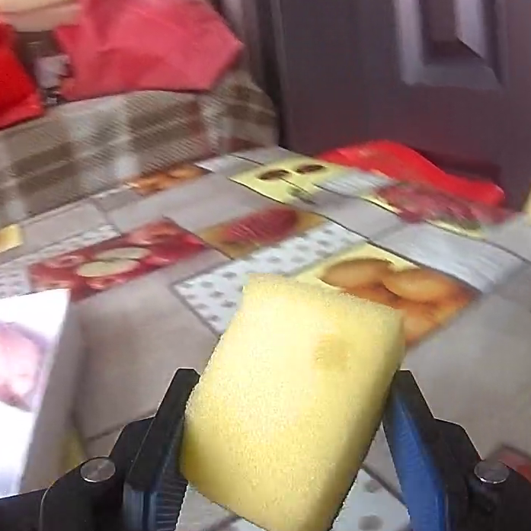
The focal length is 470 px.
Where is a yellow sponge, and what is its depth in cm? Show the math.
Pixel: (286, 400)
Opposite edges: (208, 364), (371, 438)
Size in pixels = sqrt((371 - 208)**2 + (438 - 364)**2) = 179 px
Actual size ~ 4.0 cm
Depth = focal length * actual size / size in pixels = 470 * 4.0 / 179 = 10.5 cm
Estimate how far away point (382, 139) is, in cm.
87.8
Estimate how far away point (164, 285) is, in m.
0.355
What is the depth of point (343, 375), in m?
0.100
